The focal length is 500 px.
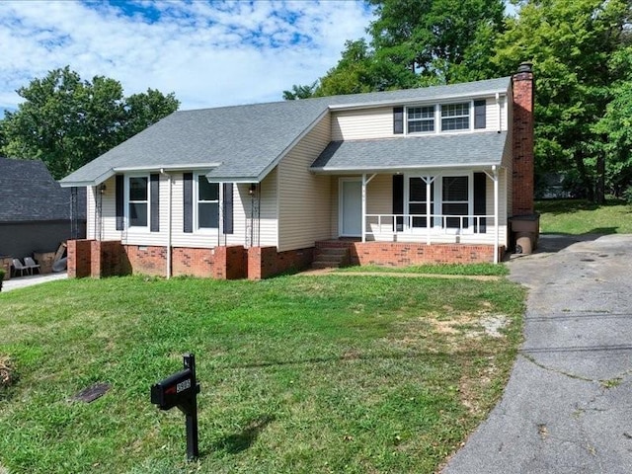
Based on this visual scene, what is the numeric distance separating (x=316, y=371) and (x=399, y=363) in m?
0.93

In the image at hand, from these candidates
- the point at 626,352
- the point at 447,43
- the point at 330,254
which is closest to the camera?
the point at 626,352

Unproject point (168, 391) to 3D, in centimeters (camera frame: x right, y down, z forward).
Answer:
(-111, 116, 375)

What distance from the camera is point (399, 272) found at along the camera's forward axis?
12781mm

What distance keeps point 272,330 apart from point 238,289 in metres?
3.85

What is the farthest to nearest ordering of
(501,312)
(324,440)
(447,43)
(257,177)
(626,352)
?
(447,43) > (257,177) > (501,312) > (626,352) > (324,440)

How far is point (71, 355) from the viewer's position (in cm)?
683

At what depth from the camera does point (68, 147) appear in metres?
36.2

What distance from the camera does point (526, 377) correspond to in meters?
5.04

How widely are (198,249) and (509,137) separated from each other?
10.3 metres

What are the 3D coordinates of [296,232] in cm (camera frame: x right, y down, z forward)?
(-55, -13, 1419)

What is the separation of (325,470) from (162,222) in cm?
1241

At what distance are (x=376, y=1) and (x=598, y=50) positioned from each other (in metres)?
17.1

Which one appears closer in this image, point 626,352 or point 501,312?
point 626,352

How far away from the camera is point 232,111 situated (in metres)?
18.7

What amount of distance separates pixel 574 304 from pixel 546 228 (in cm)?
1904

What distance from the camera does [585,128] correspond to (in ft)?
82.2

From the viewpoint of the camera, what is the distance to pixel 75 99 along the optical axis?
36219mm

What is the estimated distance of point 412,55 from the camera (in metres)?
32.5

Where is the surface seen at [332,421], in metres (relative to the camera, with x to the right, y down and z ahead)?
(0.14, 1.62, 4.40)

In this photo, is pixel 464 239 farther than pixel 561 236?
No

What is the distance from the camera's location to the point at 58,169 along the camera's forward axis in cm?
3809

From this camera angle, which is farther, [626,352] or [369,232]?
[369,232]
